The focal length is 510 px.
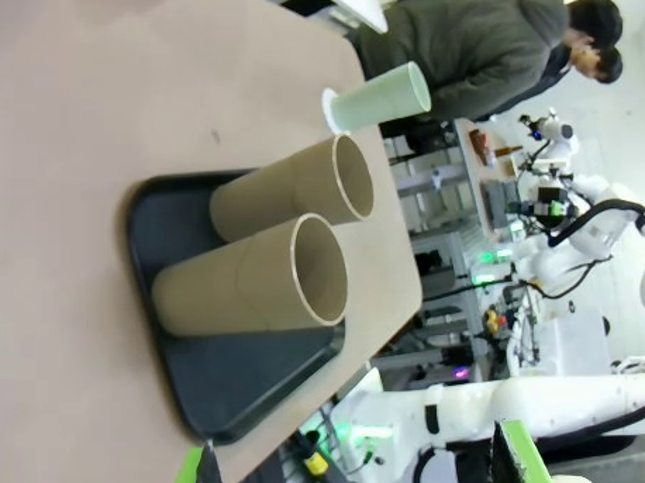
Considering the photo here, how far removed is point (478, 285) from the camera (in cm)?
242.2

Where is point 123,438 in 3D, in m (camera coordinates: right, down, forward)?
(-0.153, 0.151, 0.353)

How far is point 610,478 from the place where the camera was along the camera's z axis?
310.8cm

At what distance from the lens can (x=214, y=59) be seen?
1.874ft

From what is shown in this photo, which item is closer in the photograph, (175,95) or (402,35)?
(175,95)

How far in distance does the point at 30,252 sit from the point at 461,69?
1359mm

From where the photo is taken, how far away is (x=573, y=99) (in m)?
4.29

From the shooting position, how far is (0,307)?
0.30 meters

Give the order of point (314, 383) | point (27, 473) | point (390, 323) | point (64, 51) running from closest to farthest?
point (27, 473) → point (64, 51) → point (314, 383) → point (390, 323)

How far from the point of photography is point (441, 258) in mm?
2523

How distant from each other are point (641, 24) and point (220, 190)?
5130 millimetres

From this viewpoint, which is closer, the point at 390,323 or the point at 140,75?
the point at 140,75

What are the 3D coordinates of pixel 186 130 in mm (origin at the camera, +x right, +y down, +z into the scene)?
(-138, -113, 500)

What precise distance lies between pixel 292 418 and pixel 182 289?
224 millimetres

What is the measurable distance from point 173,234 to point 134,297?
7.4cm

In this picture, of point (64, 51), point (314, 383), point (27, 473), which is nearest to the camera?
point (27, 473)

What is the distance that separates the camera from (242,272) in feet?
1.15

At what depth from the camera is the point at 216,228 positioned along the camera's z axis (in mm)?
494

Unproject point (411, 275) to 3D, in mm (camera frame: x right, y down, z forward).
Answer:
(167, 63, 945)

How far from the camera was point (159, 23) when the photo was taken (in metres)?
0.50

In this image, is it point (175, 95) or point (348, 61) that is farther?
point (348, 61)

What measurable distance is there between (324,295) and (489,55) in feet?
4.05

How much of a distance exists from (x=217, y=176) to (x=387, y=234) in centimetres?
44.9
